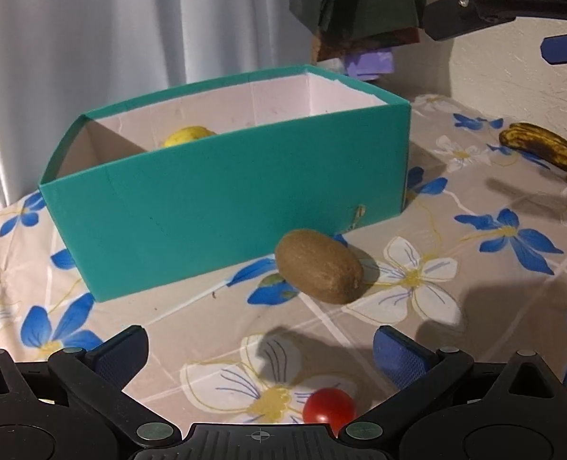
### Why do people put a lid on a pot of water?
A lid traps heat, so the water boils faster.

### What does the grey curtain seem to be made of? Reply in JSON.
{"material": "fabric"}

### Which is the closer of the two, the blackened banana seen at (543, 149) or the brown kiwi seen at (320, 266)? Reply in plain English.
The brown kiwi sits closer.

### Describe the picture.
A teal box with something yellow inside stands on a floral tablecloth, with a brown kiwi, a small red round item and a dark-spotted banana around it, and gripper fingers at the edges.

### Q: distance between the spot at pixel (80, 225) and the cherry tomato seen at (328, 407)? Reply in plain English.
Best guess: 19.4 cm.

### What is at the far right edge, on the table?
It is a banana with dark, blackened patches.

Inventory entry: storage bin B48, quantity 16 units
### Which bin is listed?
The listed bin is B48.

